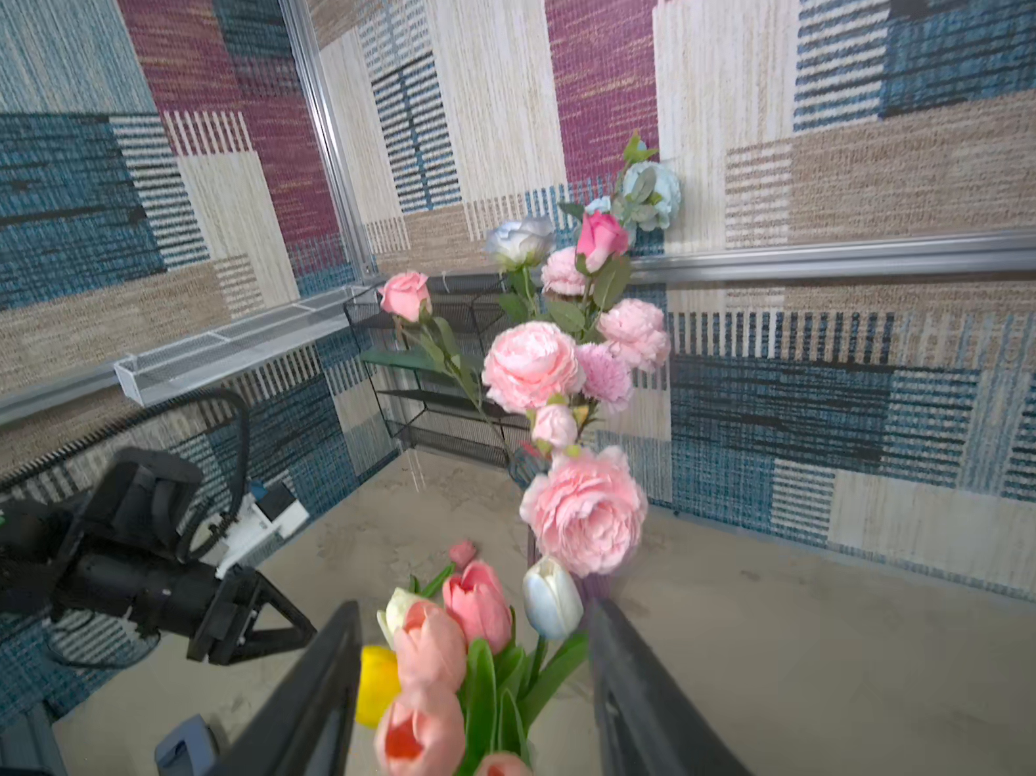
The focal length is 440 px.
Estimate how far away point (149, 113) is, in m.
0.681
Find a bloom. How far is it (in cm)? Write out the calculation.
Location: (582, 506)
Opposite edges: (536, 541), (636, 482)
Size in pixels = √((636 - 536)² + (541 - 482)²) = 116 px
Physical size ≈ 6.9 cm
Depth = focal length · physical size / size in pixels = 440 · 6.9 / 116 = 26.2 cm
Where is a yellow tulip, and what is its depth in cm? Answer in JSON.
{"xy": [380, 684], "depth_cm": 22.6}
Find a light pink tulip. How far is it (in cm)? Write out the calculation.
Location: (477, 607)
Opposite edges: (460, 624), (503, 594)
Size in pixels = √((503 - 460)² + (624 - 594)²) = 52 px
Physical size ≈ 2.7 cm
Depth = focal length · physical size / size in pixels = 440 · 2.7 / 52 = 22.8 cm
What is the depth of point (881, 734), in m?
0.426
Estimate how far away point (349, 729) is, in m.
0.088
